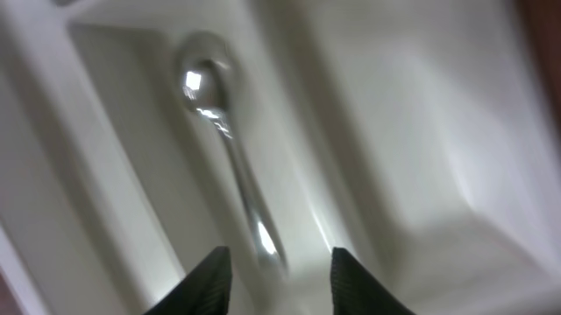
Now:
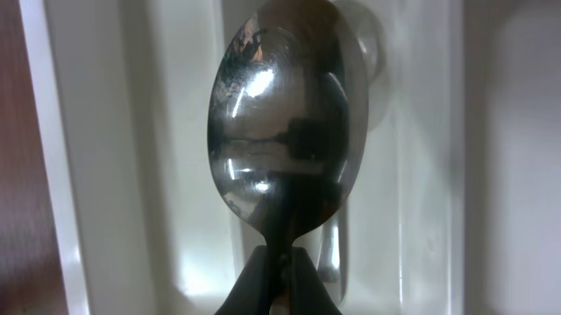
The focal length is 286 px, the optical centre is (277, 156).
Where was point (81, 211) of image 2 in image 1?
[39, 274]
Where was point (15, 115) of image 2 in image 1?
out of view
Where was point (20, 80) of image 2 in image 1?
out of view
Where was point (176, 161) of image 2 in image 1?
[110, 202]
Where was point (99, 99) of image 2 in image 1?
[24, 176]
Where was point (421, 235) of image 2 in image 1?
[317, 183]
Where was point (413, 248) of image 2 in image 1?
[315, 195]
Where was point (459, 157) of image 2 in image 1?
[317, 113]
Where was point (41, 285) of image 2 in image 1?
out of view
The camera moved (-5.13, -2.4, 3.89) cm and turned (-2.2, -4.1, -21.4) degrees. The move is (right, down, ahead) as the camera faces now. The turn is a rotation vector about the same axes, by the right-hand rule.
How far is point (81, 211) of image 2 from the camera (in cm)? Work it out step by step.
In image 1: (39, 274)
Lens distortion: small
With the camera's turn undone = (39, 274) rotated by (2.2, 4.1, 21.4) degrees = (51, 171)
Parallax in y = 171 − 211 = -40 px
Pixels from centre = 171 − 156 = 15 px
Depth = (focal length × move down − pixels from centre × move ahead) / parallax = (286 × (-2.4) − 15 × 3.89) / (-40) = (-686.4 − 58.35) / (-40) = -744.75 / (-40) = 18.6 cm
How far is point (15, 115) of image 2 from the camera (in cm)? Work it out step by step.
In image 1: out of view, so can't triangulate
Depth by eye ≈ 22.6 cm
